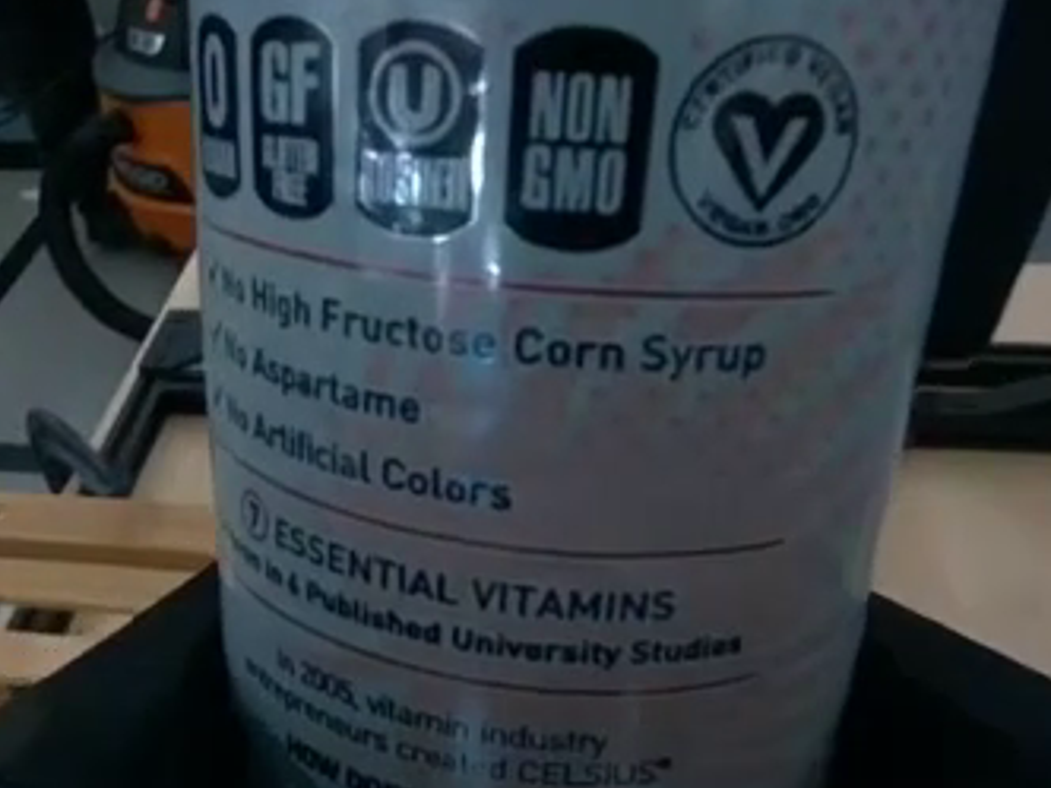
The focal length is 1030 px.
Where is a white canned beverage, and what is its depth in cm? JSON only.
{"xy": [587, 87], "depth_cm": 5.8}
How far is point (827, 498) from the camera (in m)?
0.071
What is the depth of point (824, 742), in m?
0.082
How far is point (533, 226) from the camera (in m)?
0.061
